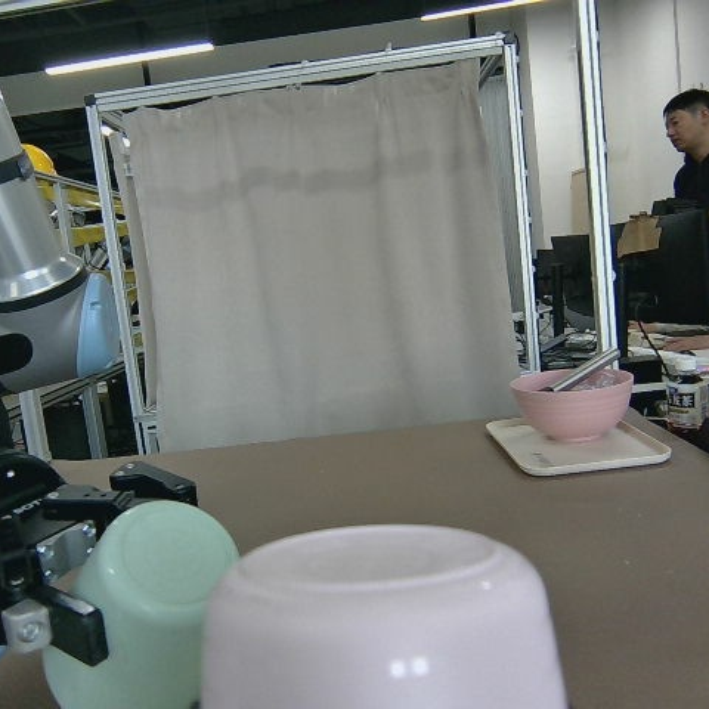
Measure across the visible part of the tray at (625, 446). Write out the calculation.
Real span ≈ 25.1 cm
Opposite edges: (500, 446), (669, 450)
Span in the image = sqrt((669 - 500)^2 + (450 - 446)^2) = 169 px
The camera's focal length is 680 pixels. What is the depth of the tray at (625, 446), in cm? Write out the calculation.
Distance = focal length * real span / span in the image = 680 * 25.1 / 169 = 101.0 cm
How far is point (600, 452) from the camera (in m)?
1.051
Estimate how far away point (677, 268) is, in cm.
196.0
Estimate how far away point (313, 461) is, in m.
1.223
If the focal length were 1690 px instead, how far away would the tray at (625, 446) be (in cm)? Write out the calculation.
Distance = focal length * real span / span in the image = 1690 * 25.1 / 169 = 251.0 cm
